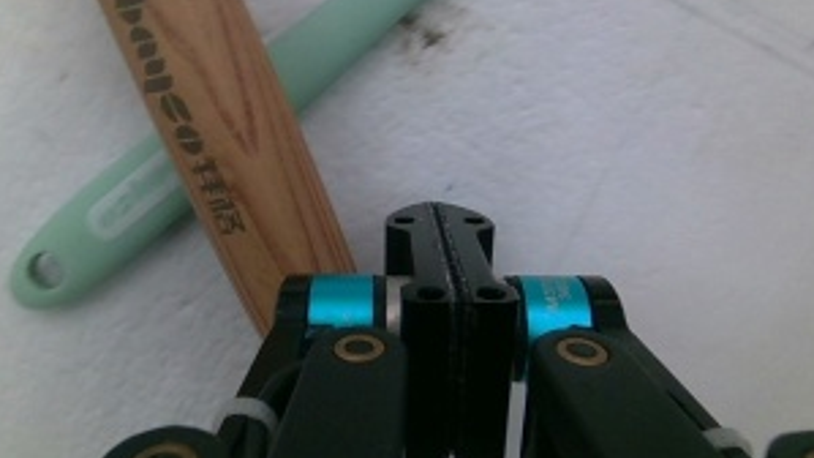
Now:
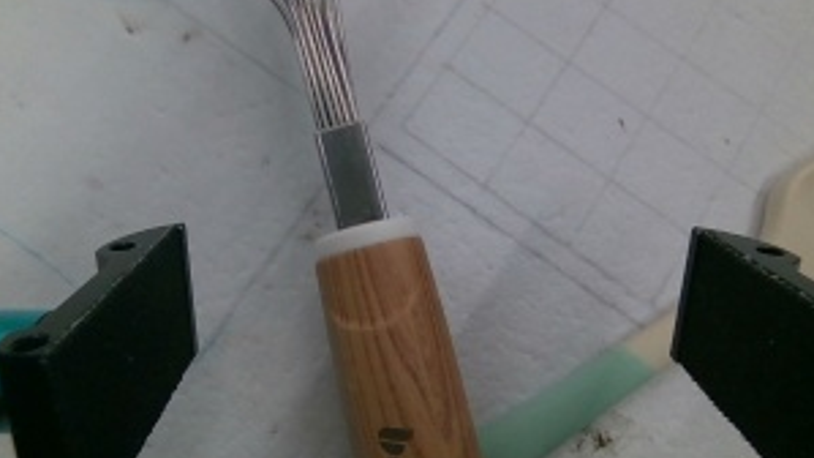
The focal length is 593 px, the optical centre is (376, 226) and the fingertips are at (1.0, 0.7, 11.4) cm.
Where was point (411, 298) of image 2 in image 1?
out of view
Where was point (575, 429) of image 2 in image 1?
[390, 21]
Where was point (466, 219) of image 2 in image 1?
out of view
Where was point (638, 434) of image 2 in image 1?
[476, 25]
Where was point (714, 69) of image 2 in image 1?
out of view
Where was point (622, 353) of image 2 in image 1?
out of view
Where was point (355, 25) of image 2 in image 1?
out of view
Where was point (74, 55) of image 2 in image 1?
out of view
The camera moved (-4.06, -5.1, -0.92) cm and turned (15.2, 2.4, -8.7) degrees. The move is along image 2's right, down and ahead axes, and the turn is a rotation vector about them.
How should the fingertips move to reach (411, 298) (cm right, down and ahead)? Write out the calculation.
Match in image 1: out of view, so can't triangulate
Depth: about 10.4 cm
Right of the camera = (x - centre x) * depth / focal length = (411 - 376) * 10.4 / 593 = 0.6 cm
Down from the camera = (y - centre y) * depth / focal length = (298 - 226) * 10.4 / 593 = 1.3 cm
Offset = (right, down, depth) - fingertips = (0.6, 1.3, 10.4) - (1.0, 0.7, 11.4) = (-0.4, 0.6, -1.0) cm
Is that point where the fingertips would close? yes
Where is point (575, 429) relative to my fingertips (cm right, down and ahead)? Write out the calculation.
Match in image 1: (390, 21)
Lens distortion: small
Corrected for the turn = (390, 21) rotated by (-15.2, -2.4, 8.7) degrees = (383, 188)
Disparity in y = 188 - 429 = -241 px
Pixels from centre = 188 - 226 = -38 px
Depth = (focal length * move down - pixels from centre * move ahead) / disparity = (593 * (-5.1) - (-38) * (-0.92)) / (-241) = (-3024.3 - 34.96) / (-241) = -3059.26 / (-241) = 12.7 cm
Right of the camera = (x - centre x) * depth / focal length = (575 - 376) * 12.7 / 593 = 4.3 cm
Down from the camera = (y - centre y) * depth / focal length = (429 - 226) * 12.7 / 593 = 4.3 cm
Offset = (right, down, depth) - fingertips = (4.3, 4.3, 12.7) - (1.0, 0.7, 11.4) = (3.3, 3.6, 1.3) cm
Is that point where the fingertips would close? no
